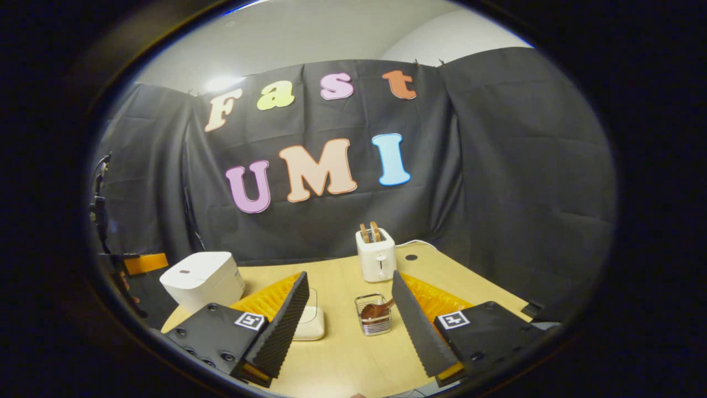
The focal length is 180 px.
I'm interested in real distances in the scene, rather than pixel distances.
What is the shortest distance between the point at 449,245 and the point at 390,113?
0.947 m

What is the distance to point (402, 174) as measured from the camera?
0.898 m

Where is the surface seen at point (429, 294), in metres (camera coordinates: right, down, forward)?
(0.052, 0.070, 0.099)

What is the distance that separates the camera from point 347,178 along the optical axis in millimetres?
889

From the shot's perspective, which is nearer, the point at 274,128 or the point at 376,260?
the point at 376,260

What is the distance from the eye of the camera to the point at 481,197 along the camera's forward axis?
82.4cm

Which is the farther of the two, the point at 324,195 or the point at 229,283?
the point at 324,195

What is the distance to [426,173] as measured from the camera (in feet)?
2.921

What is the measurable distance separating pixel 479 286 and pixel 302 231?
855mm

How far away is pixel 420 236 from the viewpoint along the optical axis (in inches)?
36.53

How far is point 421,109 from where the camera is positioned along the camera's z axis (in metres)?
0.871

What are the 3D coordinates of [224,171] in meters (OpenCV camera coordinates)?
(-0.728, -0.210, 0.791)

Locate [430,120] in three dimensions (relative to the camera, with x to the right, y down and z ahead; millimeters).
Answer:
(458, -563, 873)

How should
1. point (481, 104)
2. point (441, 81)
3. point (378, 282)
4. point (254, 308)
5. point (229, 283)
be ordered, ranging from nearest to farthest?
point (254, 308), point (229, 283), point (378, 282), point (481, 104), point (441, 81)

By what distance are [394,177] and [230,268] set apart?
86.6 centimetres

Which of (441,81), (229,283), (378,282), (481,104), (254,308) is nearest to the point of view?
(254,308)

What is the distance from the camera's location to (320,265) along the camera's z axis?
772mm

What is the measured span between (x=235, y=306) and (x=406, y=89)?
1244 mm

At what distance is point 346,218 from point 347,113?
0.644m

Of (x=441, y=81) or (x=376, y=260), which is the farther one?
(x=441, y=81)

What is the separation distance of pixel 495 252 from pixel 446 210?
0.431 meters

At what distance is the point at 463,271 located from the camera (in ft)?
1.751

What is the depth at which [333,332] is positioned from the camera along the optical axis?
348 millimetres
